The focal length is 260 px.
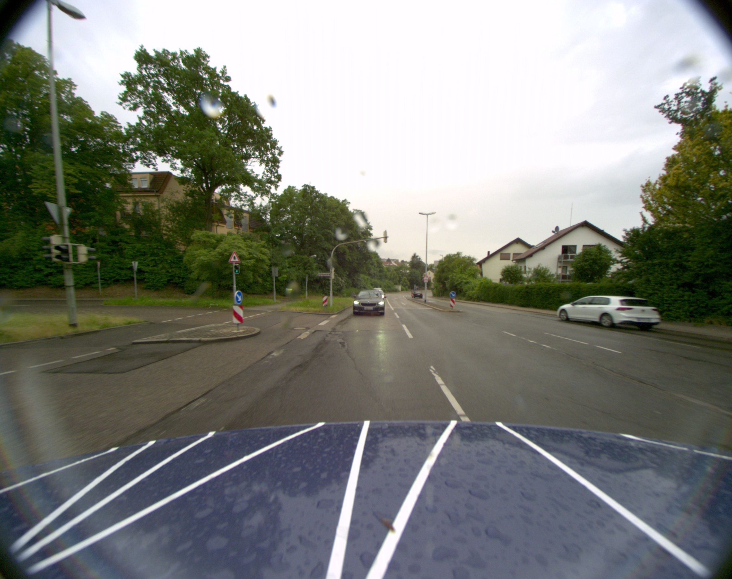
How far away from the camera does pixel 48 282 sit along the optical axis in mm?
19792

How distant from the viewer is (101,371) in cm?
519

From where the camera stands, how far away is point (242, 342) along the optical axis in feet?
25.7

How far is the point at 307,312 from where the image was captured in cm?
1565

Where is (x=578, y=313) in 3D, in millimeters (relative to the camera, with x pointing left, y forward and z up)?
(-10890, 13261, -1066)

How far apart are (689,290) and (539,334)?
10.2 metres

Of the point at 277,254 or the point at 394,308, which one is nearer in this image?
the point at 394,308

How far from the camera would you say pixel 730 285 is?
10.6 metres

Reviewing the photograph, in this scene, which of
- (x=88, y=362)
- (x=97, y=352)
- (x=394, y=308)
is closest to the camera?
(x=88, y=362)

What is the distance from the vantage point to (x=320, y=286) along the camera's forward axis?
130 ft

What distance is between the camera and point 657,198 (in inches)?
539

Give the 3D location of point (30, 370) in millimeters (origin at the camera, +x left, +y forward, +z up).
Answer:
(6879, 5247, -1593)

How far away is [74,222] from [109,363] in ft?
92.9

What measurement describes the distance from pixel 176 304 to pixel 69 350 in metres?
11.1

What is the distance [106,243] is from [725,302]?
148 ft

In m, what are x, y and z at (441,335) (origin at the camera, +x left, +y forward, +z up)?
(-2.58, 8.90, -1.49)

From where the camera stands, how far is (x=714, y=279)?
12481 mm

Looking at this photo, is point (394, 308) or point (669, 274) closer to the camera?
point (669, 274)

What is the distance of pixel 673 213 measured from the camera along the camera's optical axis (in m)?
13.1

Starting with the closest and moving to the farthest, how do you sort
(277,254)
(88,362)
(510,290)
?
(88,362)
(510,290)
(277,254)

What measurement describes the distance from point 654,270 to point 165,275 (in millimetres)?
35909

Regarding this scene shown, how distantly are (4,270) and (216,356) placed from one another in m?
25.1

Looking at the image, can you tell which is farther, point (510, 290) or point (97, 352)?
point (510, 290)
